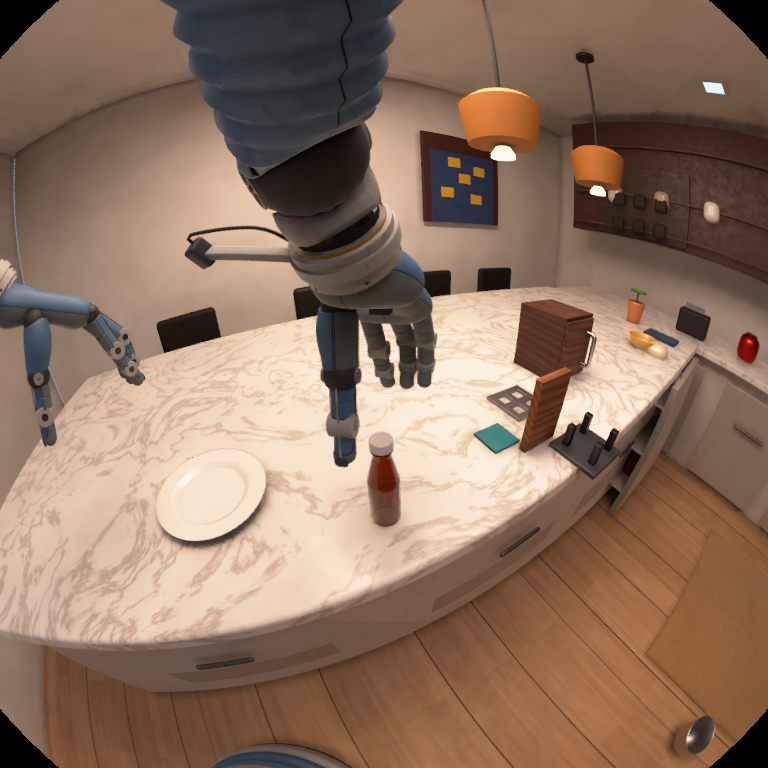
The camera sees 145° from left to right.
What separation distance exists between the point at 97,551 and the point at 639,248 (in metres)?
4.012

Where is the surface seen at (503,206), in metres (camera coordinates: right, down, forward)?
(1.173, -1.742, 2.466)

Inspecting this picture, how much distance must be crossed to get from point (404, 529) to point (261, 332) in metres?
1.258

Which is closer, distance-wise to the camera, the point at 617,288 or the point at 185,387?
the point at 185,387

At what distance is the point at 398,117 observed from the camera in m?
1.715

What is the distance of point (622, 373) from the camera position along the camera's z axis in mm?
906

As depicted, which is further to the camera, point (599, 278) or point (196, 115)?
point (599, 278)

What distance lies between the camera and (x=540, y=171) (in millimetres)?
2444

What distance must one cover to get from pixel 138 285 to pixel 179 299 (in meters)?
0.336

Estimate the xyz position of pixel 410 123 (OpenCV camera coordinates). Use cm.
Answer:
(21.0, -206.3, 177.3)

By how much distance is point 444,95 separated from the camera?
1721 millimetres

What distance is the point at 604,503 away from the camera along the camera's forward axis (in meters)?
1.373

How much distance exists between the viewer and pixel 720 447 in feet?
3.582

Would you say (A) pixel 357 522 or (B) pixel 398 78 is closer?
(A) pixel 357 522

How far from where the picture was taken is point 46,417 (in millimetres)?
224

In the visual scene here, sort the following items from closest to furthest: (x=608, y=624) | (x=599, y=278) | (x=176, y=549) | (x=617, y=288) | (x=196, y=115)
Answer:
(x=176, y=549) → (x=608, y=624) → (x=196, y=115) → (x=617, y=288) → (x=599, y=278)

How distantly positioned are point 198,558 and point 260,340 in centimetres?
108.0

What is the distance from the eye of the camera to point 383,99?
5.237ft

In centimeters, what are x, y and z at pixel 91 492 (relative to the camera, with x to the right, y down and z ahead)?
(-75.0, 27.8, 48.2)

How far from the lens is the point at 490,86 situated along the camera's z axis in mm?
1522

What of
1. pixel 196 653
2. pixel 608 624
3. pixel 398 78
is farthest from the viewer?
pixel 398 78

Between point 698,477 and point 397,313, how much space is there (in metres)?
2.623

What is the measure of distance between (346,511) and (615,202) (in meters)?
2.933
